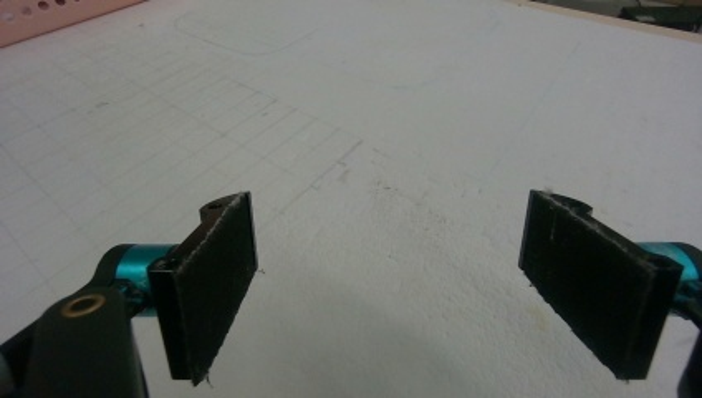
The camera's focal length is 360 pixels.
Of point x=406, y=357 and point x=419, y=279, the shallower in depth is point x=406, y=357.
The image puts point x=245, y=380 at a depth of 13.5cm.
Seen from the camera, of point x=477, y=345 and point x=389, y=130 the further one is point x=389, y=130.
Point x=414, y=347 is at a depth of 14.1cm.
